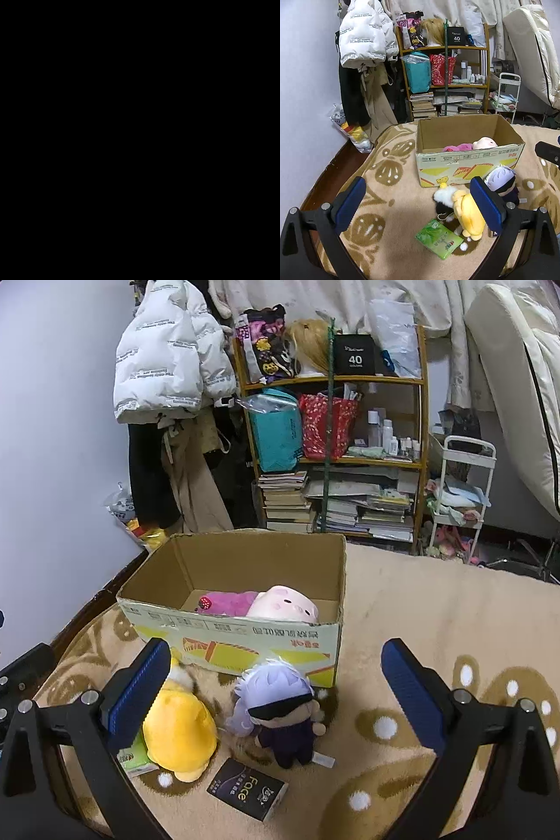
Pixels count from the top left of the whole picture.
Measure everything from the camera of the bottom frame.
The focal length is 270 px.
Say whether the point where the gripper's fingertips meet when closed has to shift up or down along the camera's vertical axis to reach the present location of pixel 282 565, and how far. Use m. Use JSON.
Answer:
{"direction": "up", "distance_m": 0.032}

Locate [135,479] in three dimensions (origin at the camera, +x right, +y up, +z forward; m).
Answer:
(-0.571, 0.323, 0.909)

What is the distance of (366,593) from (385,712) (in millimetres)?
186

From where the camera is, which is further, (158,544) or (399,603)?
(158,544)

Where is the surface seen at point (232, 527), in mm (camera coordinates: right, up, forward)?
(-212, 144, 1159)

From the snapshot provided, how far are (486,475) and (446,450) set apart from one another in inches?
15.76

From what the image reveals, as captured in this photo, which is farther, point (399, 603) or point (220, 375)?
point (220, 375)

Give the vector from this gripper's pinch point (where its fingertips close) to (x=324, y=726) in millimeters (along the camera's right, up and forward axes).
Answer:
(43, -117, 83)

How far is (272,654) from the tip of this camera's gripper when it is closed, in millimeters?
126

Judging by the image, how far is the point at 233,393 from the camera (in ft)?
2.752

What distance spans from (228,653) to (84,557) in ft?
3.528

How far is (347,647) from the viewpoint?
308 mm

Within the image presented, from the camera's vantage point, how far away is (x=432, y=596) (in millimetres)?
356

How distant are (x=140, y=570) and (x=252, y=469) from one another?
0.928m

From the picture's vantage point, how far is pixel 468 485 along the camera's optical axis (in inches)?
32.55

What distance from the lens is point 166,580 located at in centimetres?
35.2

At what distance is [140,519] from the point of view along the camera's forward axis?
1.002 m

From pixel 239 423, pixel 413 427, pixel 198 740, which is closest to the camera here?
pixel 198 740

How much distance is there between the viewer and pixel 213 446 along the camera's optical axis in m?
1.015

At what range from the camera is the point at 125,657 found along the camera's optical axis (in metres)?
0.336

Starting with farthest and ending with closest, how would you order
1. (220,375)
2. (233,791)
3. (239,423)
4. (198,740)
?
(239,423) > (220,375) > (198,740) > (233,791)

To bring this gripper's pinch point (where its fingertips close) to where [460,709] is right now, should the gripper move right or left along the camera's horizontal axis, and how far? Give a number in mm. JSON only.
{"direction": "right", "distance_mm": 55}

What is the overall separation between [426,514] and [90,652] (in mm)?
1287

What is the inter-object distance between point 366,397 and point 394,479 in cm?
40.3

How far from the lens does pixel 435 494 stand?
81.9 cm

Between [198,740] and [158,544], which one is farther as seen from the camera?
[158,544]

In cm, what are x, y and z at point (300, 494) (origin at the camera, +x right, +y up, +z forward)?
(8.4, 26.9, 106.4)
